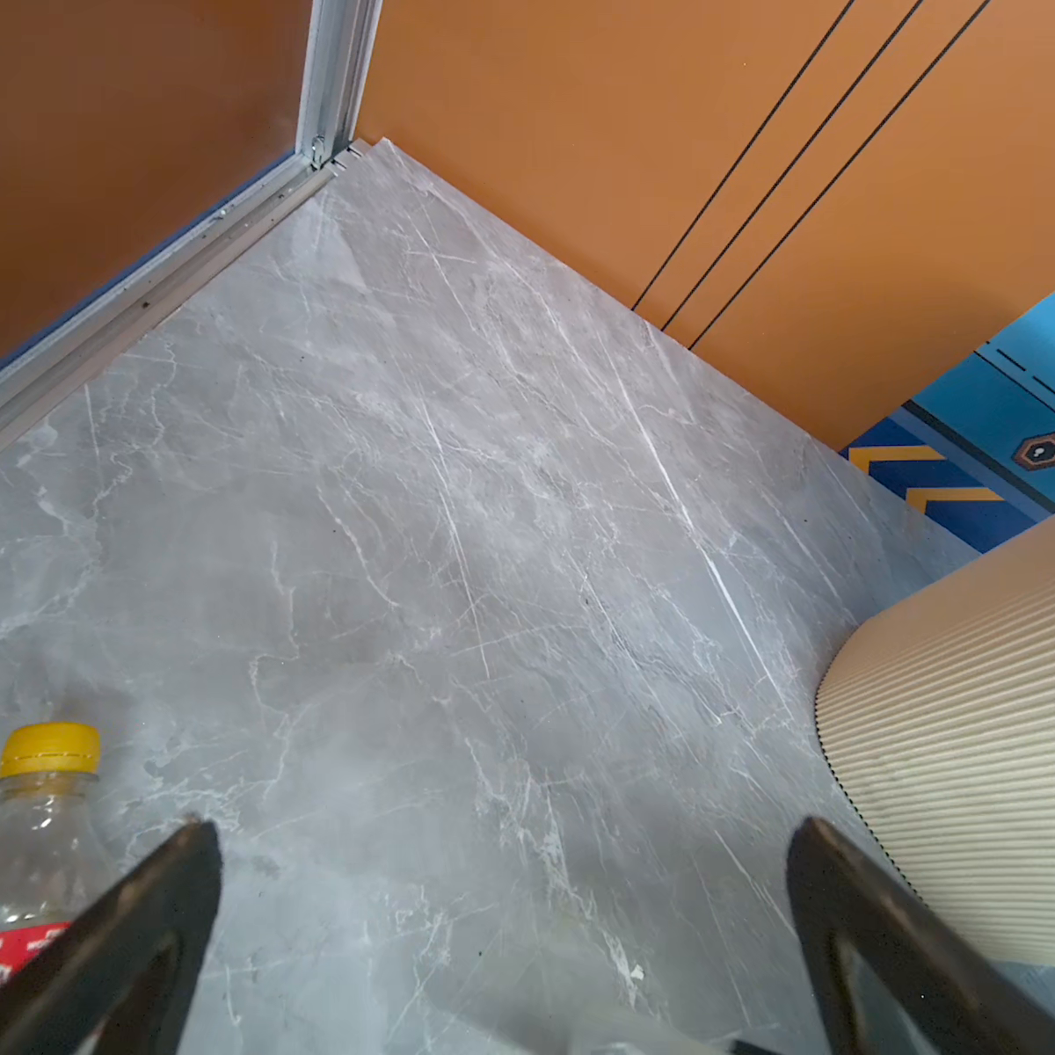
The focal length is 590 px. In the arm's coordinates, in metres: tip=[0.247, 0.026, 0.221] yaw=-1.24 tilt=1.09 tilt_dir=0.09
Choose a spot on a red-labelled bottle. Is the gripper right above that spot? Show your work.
Red-labelled bottle: at (20, 877)
Spot straight below the gripper: (298, 908)
Offset right in the picture ≈ -0.096 m
Offset up in the picture ≈ 0.007 m
Picture right, in the arm's axes = (cos(yaw), sin(yaw)) = (cos(-1.24), sin(-1.24)) = (0.325, -0.946)
Picture up, in the arm's axes = (-sin(yaw), cos(yaw)) = (0.946, 0.325)
Move = offset right * picture right + offset up * picture up = -0.096 * (0.325, -0.946) + 0.007 * (0.946, 0.325) = (-0.025, 0.093) m
Goal = tip + move = (0.247, 0.026) + (-0.025, 0.093) = (0.222, 0.119) m
Length of the move = sqrt((-0.025)^2 + 0.093^2) = 0.096 m
Lined up (within 0.02 m)? 0.096 >= 0.02, so no
